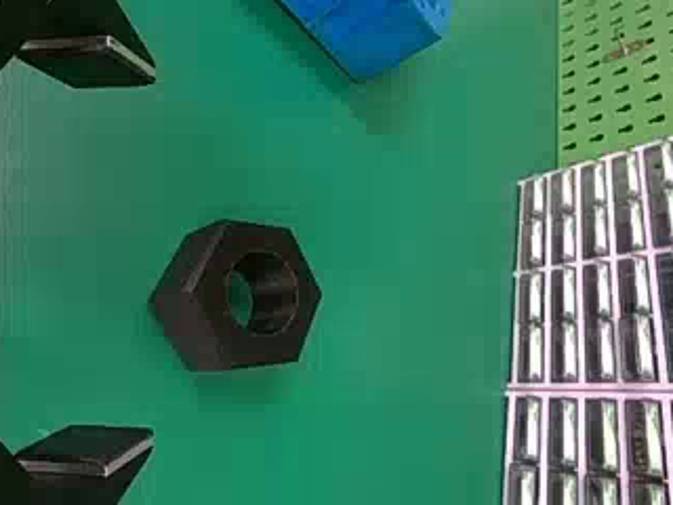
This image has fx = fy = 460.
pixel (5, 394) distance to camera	9 inches
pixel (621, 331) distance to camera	19 inches
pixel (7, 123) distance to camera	10 inches
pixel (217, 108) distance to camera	13 inches
